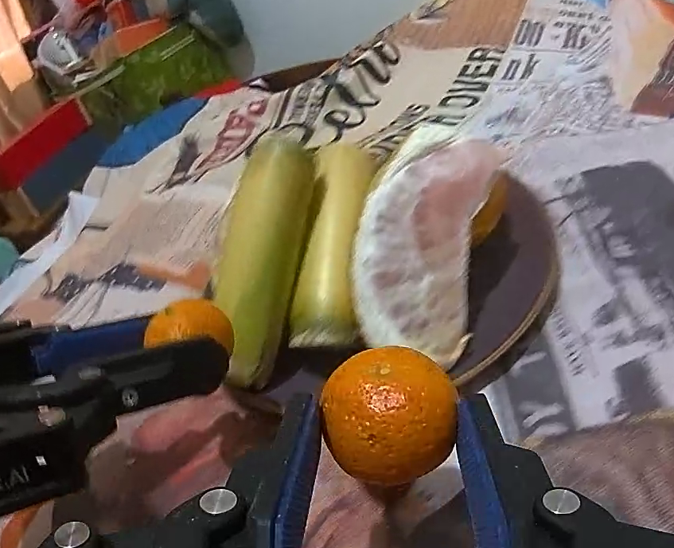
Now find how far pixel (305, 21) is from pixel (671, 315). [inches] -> Roughly 65.3 inches.
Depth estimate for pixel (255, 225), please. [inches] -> 8.6 inches or so.
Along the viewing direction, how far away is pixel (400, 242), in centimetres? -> Estimated at 20.3 centimetres.
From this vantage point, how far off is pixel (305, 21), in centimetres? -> 155.1 centimetres or so.
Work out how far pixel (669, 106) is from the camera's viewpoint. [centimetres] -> I'd estimate 31.9 centimetres.
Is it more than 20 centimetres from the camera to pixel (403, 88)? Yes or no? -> Yes
